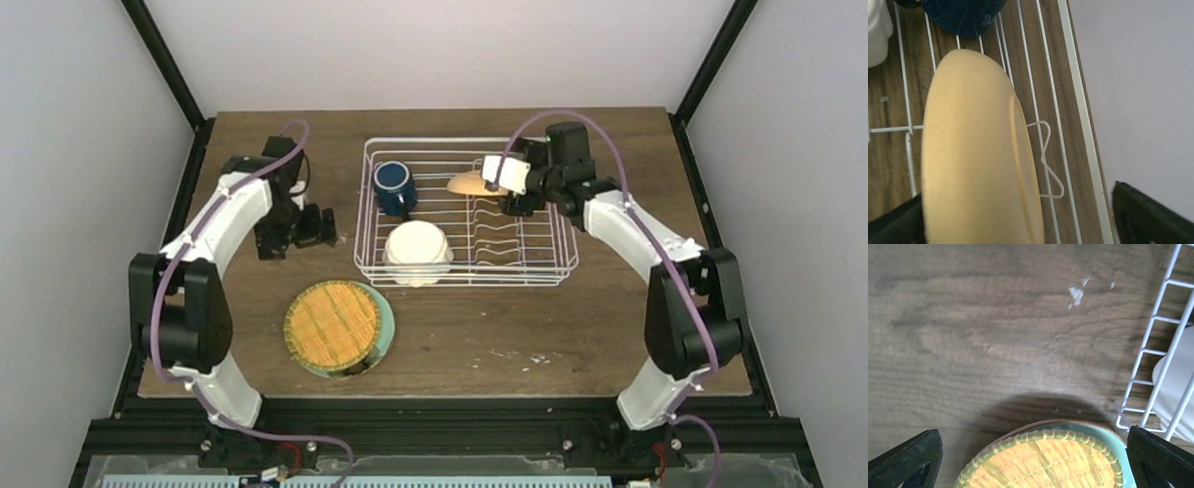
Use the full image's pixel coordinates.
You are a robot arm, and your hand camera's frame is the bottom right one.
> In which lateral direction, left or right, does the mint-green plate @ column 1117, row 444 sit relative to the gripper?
right
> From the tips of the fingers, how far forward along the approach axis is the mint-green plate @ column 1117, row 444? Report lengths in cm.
approx. 8.2 centimeters
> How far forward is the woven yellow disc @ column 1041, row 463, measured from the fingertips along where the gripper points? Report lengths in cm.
approx. 6.7 centimeters
